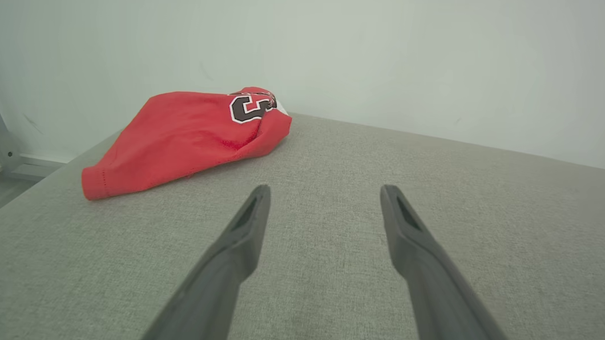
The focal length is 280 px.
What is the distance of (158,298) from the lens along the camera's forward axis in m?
0.195

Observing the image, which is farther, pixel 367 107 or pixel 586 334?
pixel 367 107

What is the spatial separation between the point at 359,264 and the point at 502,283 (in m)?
0.120

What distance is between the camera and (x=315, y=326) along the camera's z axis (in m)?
0.185

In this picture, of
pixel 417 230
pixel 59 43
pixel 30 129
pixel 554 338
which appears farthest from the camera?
pixel 30 129

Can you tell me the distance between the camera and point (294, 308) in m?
0.193

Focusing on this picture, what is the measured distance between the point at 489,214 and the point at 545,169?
8.92 inches

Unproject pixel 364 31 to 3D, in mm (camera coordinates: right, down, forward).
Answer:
(120, -265, 520)

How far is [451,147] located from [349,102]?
243 mm

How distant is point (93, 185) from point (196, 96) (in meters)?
0.157

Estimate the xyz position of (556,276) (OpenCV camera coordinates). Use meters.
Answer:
(0.222, 0.094, 0.222)

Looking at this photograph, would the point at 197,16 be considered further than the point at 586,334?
Yes

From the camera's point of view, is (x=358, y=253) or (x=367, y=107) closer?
(x=358, y=253)

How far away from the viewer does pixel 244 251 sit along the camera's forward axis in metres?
0.083

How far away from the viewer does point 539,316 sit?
195 mm

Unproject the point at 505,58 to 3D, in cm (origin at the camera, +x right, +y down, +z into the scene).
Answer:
(40.5, -22.3, 51.5)

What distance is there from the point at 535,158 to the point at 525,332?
37.8cm

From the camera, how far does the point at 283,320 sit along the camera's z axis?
0.614 ft

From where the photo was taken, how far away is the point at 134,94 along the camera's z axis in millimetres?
632

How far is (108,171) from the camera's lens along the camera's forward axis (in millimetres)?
256

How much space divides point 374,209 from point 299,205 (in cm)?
7.3

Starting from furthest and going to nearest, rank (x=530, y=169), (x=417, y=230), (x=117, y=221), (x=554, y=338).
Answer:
(x=530, y=169), (x=117, y=221), (x=554, y=338), (x=417, y=230)

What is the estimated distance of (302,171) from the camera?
30.9 centimetres
